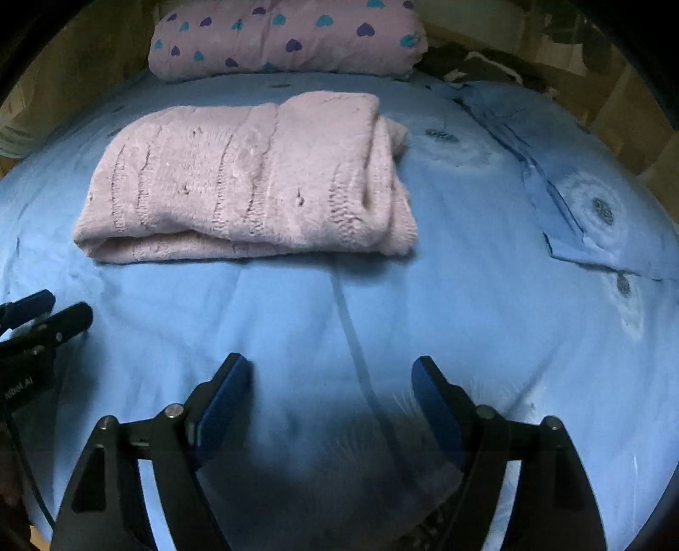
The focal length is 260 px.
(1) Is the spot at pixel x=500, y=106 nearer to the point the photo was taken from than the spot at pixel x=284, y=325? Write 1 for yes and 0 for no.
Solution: 0
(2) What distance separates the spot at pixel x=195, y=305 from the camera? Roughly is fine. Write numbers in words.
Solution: one hundred thirty-five millimetres
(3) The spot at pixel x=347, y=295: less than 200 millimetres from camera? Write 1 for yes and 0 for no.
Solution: 1
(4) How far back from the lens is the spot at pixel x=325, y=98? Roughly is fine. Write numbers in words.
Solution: one hundred eighty millimetres
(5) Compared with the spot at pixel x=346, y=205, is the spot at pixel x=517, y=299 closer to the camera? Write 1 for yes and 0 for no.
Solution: 0
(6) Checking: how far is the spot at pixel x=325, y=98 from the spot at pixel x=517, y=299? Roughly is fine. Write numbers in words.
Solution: two hundred twenty-one millimetres
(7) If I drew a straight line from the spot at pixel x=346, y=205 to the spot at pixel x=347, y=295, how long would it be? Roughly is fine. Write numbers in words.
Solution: fifty millimetres
